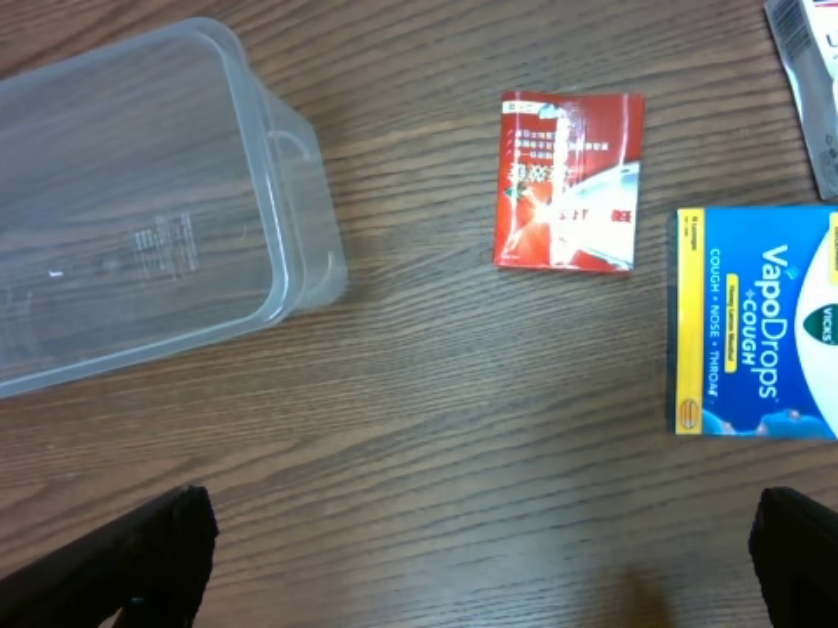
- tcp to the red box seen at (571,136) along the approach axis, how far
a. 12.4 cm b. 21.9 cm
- b. 21.9 cm
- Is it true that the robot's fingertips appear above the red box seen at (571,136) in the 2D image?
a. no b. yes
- a. no
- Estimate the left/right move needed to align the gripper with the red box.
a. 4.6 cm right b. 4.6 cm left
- a. 4.6 cm right
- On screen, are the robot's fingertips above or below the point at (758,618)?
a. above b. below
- a. above
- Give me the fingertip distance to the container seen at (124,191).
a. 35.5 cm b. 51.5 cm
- a. 35.5 cm
